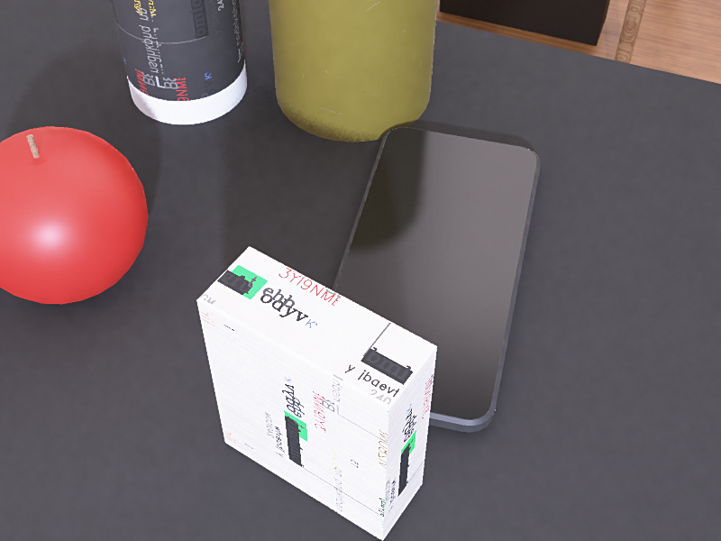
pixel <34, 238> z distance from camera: 378 millimeters.
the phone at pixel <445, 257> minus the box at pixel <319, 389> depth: 126 millimeters.
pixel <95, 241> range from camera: 387 millimeters.
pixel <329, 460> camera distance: 338 millimeters.
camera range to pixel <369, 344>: 303 millimeters.
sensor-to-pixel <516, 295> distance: 431 millimeters.
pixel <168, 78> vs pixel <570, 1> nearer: Pixel <168, 78>.
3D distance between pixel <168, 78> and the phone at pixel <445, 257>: 160 millimeters.
